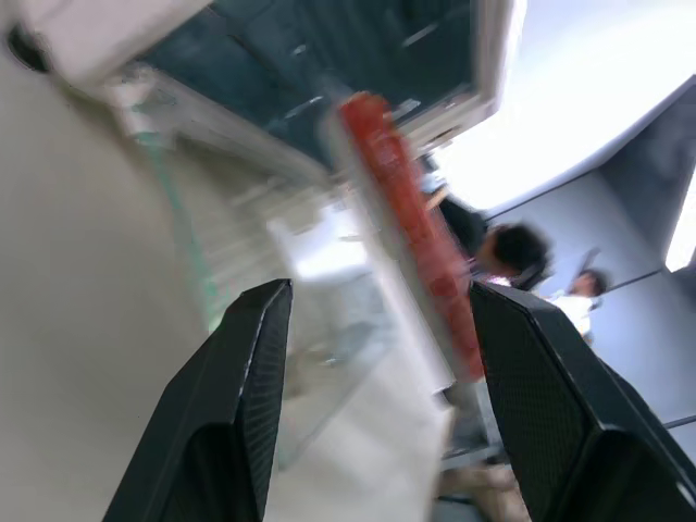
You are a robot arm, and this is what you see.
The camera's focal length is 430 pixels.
[INFO] nearest pick (point (84, 30), point (220, 119)): point (84, 30)
[INFO] point (413, 97) distance to camera: 36.4 centimetres
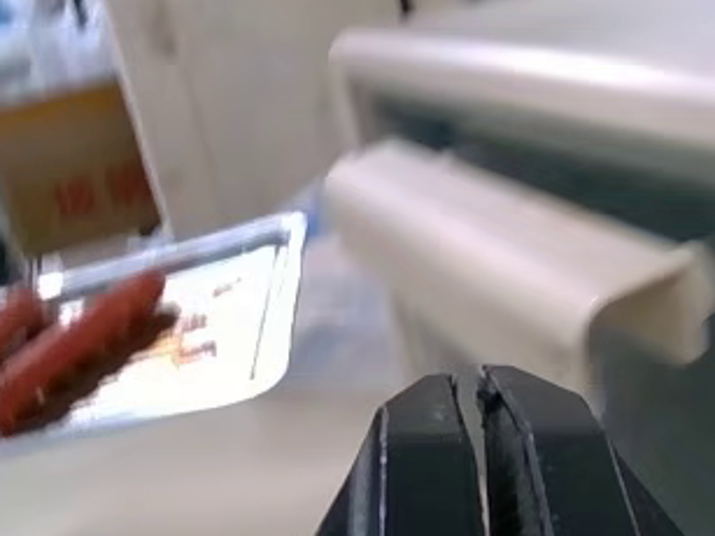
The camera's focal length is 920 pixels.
[INFO] nearest pick (point (706, 159), point (159, 52)): point (706, 159)
[INFO] point (650, 252) distance to camera: 16.5 centimetres
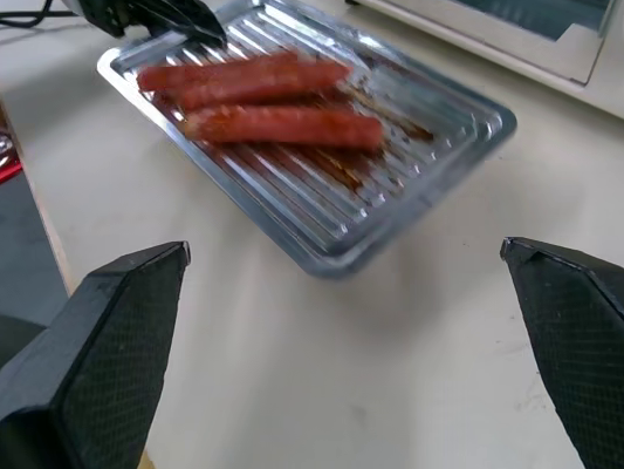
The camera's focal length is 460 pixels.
[INFO] nearest pick (point (436, 298), point (52, 26)): point (436, 298)
[INFO] point (432, 167) distance to camera: 25.2 centimetres
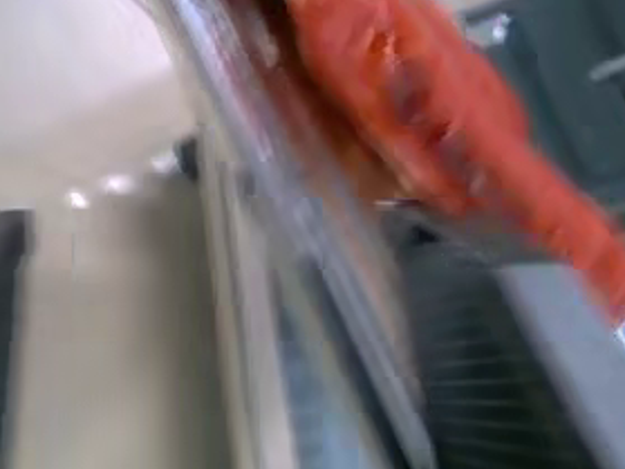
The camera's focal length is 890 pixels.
[INFO] nearest pick (point (585, 337), point (415, 225)): point (585, 337)
[INFO] point (547, 283) distance to camera: 7.7 centimetres
